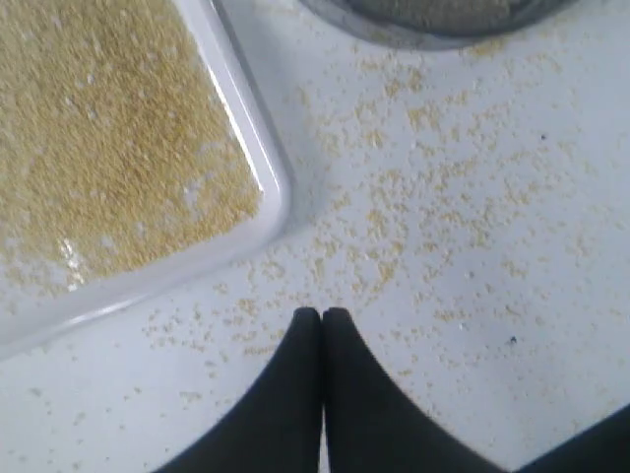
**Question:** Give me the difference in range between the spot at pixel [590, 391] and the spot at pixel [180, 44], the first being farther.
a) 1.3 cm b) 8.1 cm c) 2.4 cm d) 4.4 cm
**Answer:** d)

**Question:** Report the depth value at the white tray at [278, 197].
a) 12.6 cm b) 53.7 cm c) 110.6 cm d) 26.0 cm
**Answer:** d)

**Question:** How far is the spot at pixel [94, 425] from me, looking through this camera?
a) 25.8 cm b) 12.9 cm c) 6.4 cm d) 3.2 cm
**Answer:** a)

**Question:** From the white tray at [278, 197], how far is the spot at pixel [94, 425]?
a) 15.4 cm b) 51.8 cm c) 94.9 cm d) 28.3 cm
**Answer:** a)

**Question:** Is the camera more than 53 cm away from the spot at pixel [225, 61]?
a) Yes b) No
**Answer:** b)

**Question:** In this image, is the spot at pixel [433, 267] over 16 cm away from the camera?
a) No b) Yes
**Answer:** b)

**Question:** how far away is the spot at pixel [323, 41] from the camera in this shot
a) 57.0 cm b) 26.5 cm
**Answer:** b)

